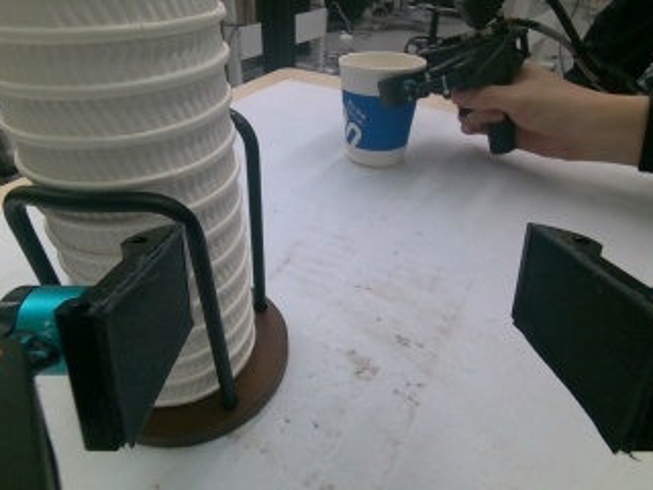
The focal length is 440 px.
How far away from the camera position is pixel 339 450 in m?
0.205

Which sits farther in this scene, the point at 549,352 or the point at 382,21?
the point at 382,21

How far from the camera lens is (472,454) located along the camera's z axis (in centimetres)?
20.6

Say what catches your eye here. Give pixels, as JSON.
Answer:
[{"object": "wire holder", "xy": [209, 299]}]

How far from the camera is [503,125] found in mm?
413

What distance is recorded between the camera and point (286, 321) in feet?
0.881

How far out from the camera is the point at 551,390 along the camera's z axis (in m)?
0.235

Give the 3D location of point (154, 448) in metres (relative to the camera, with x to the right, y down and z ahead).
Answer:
(-0.080, 0.094, 0.203)

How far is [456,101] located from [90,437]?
39.0 cm

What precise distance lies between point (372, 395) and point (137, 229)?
14.6 centimetres

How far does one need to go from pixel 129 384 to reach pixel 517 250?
12.34 inches

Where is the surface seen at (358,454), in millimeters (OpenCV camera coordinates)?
(14, 96, 204)

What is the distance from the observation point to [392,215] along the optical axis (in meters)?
0.366

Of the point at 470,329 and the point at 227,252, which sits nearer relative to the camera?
the point at 227,252

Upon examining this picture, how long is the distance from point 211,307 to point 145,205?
50 millimetres

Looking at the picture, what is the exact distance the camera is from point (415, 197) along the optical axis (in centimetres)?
39.1

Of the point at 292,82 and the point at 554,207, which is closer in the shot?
the point at 554,207

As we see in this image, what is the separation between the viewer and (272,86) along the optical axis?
63.5 cm
